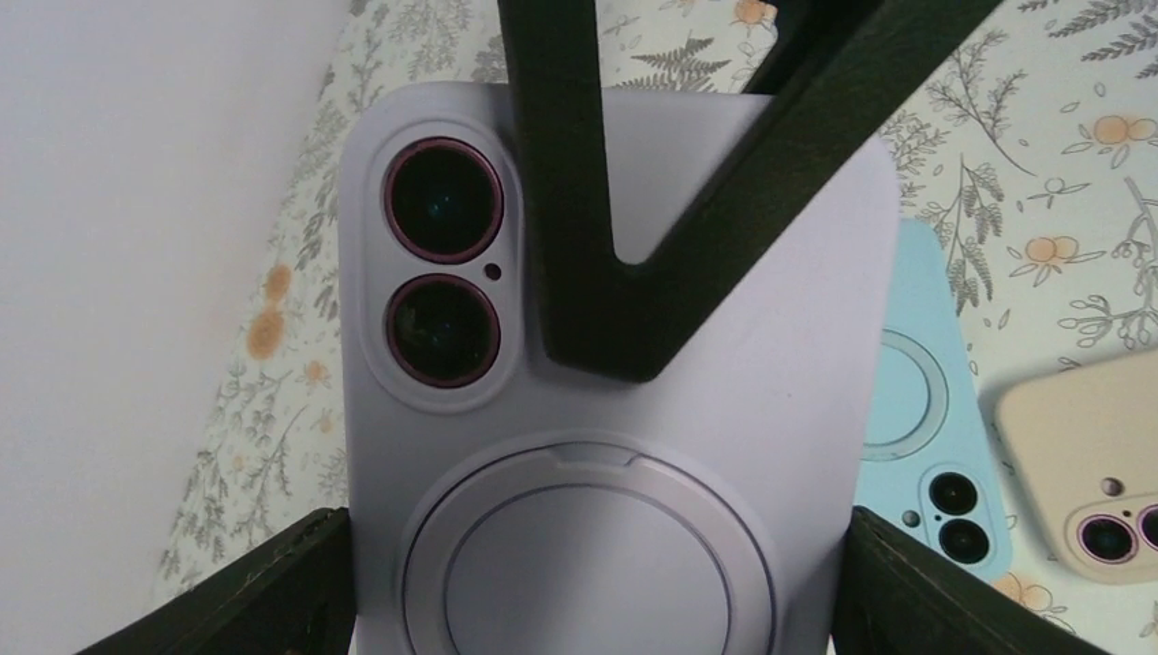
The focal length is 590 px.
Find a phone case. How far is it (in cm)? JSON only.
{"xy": [1075, 415], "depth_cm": 22.3}
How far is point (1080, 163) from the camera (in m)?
0.247
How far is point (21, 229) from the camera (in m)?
0.338
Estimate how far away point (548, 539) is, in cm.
8.3
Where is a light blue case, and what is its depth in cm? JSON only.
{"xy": [926, 440], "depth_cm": 23.9}
